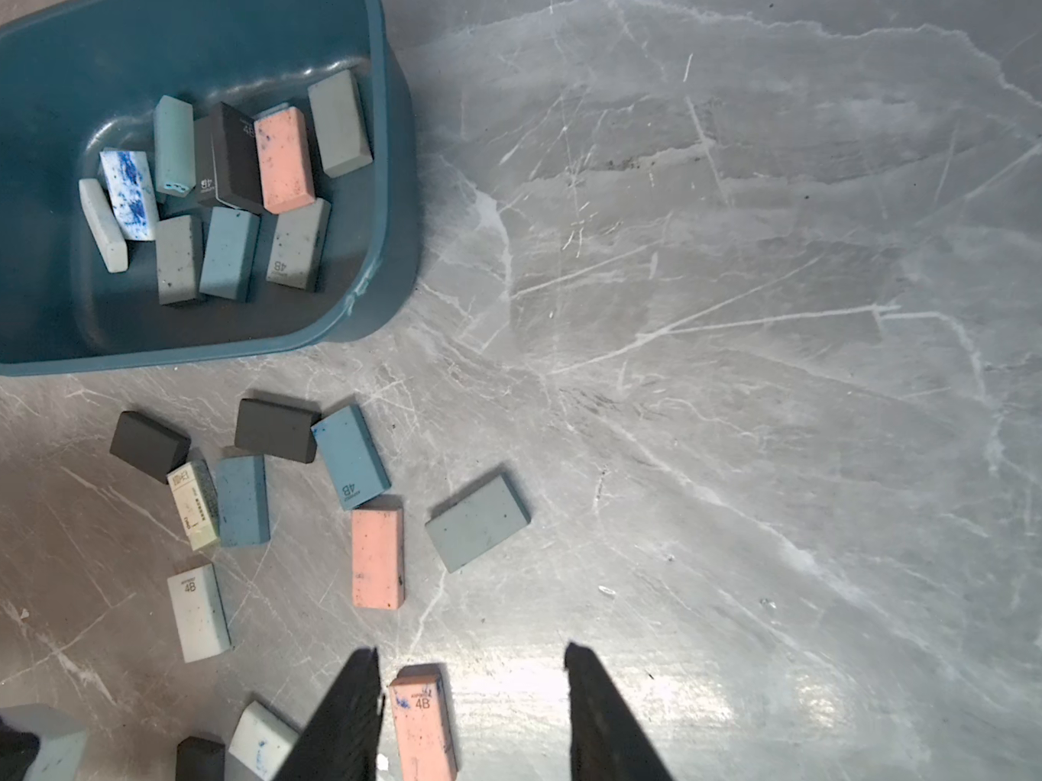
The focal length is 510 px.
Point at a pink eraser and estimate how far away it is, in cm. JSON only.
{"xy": [423, 726], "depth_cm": 24.2}
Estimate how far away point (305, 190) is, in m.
0.253
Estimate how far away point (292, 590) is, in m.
0.274
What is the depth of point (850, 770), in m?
0.204
